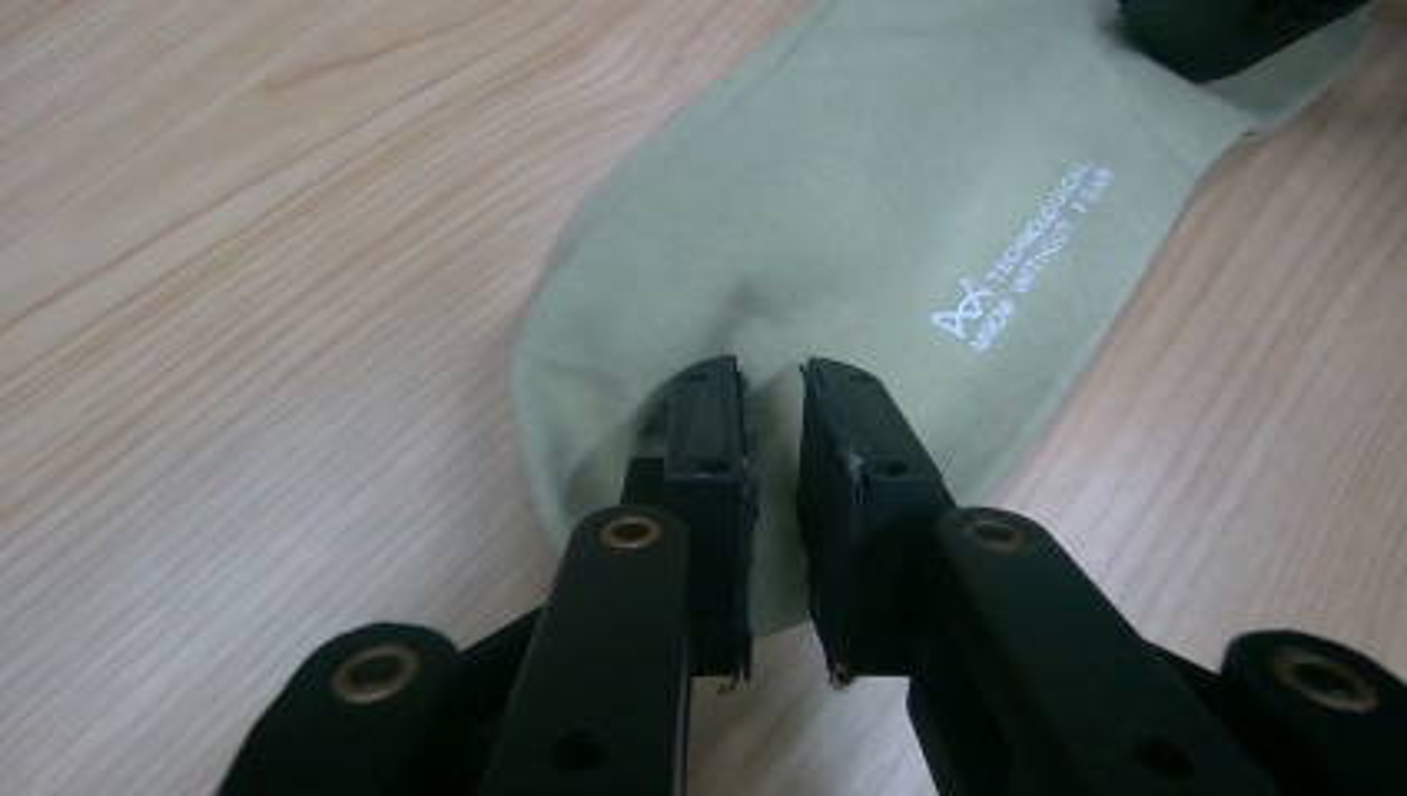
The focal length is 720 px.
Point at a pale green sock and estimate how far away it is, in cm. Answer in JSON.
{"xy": [897, 210], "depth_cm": 12.6}
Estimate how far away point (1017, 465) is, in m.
0.11
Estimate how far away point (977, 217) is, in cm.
12.9
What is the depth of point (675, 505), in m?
0.07
